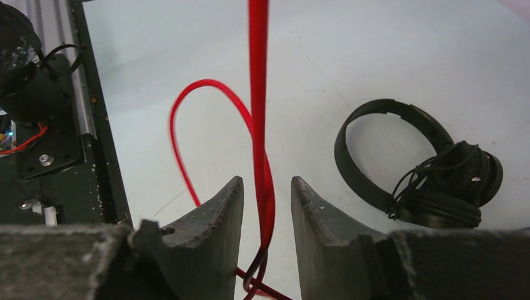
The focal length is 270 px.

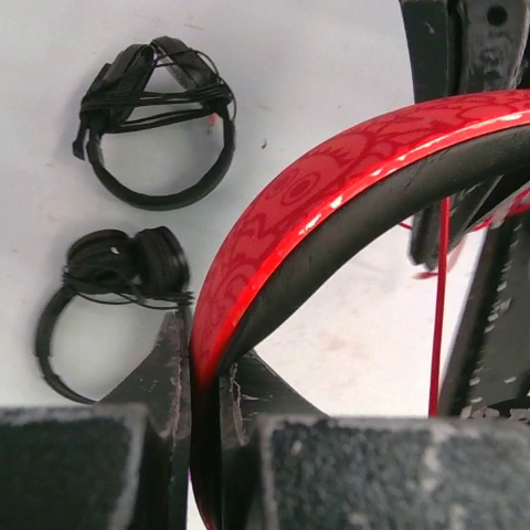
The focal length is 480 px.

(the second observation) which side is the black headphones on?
Left.
